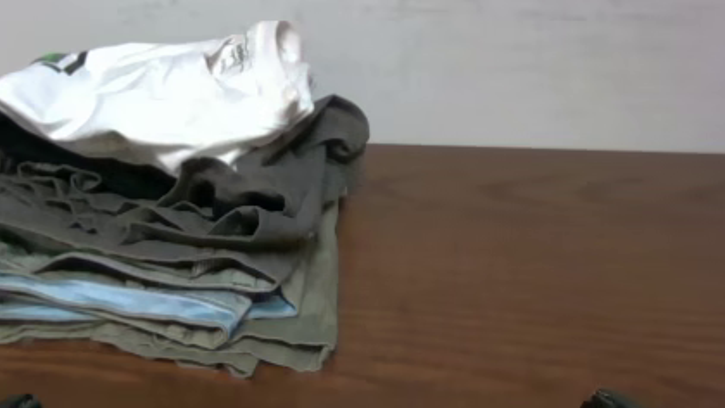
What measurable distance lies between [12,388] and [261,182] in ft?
0.593

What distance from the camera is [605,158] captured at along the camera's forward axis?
0.631 m

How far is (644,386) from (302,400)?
7.87 inches

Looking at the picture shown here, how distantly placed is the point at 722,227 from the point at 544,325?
243mm

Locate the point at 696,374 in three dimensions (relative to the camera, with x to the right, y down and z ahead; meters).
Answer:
(0.200, 0.103, 0.350)

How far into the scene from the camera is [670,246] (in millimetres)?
477

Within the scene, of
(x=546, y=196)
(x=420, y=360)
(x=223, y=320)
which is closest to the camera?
(x=223, y=320)

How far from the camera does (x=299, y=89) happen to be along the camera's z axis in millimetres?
404

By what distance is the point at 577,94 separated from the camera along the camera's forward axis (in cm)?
62.0

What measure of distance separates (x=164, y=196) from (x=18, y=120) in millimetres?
113

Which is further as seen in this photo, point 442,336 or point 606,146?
point 606,146

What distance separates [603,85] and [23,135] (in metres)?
0.552

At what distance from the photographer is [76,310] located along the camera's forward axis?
31.5 centimetres

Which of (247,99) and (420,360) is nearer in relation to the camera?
(420,360)

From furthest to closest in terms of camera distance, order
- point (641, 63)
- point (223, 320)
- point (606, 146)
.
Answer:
point (606, 146), point (641, 63), point (223, 320)

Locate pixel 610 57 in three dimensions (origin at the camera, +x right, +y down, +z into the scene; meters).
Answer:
(0.253, -0.150, 0.604)

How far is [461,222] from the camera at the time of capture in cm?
48.9

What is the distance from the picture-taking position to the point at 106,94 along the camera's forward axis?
366 mm

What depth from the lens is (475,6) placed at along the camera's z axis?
566 millimetres

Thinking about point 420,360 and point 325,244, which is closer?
point 420,360

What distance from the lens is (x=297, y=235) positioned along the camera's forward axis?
0.339 m

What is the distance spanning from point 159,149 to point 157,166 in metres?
0.013

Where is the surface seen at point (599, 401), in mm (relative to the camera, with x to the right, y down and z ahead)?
(38, 32, 92)
